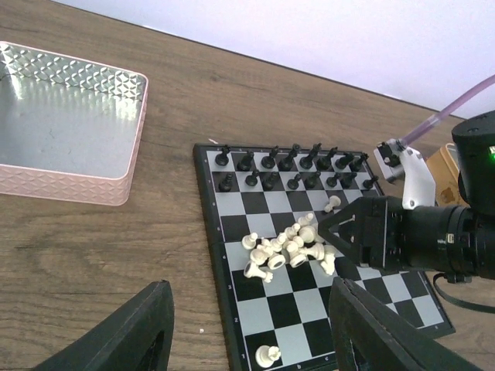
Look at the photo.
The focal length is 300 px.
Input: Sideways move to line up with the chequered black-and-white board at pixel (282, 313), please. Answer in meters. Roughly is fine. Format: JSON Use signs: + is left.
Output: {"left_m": -0.03}
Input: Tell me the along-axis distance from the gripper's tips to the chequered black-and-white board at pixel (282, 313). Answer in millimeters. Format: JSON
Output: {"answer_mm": 154}
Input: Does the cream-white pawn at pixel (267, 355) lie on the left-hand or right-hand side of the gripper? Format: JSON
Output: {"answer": "right"}
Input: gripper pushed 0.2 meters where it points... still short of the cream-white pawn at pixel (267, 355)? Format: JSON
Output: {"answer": false}
